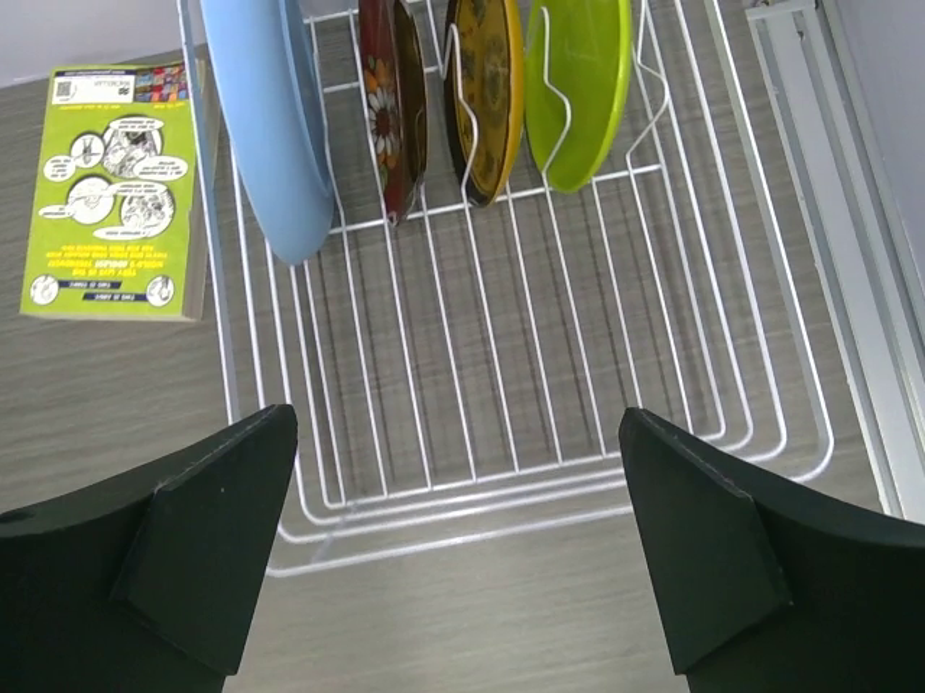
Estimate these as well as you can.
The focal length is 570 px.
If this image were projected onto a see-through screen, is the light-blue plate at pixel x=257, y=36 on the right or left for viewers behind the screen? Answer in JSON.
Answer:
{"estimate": "right"}
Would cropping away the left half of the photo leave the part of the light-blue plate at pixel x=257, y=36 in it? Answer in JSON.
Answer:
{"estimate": "no"}
